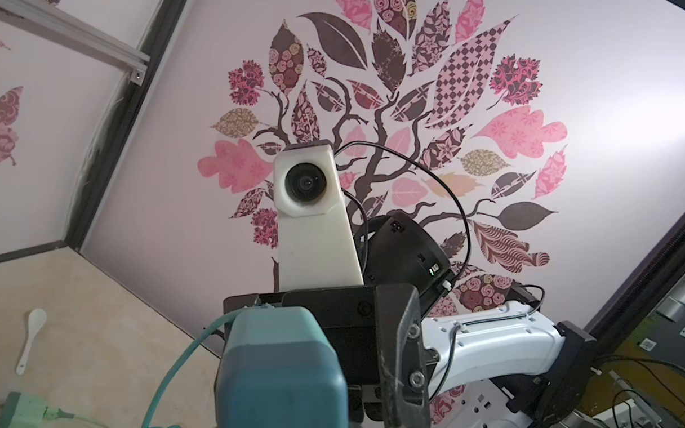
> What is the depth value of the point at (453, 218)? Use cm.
approx. 78.0 cm
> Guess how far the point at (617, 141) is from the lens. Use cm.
approx. 75.6 cm
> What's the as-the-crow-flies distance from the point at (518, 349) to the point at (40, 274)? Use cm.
approx. 78.3 cm
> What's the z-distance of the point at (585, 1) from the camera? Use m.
approx. 0.737 m
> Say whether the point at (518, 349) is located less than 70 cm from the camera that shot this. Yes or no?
yes
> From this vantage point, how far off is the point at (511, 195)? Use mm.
approx. 775 mm
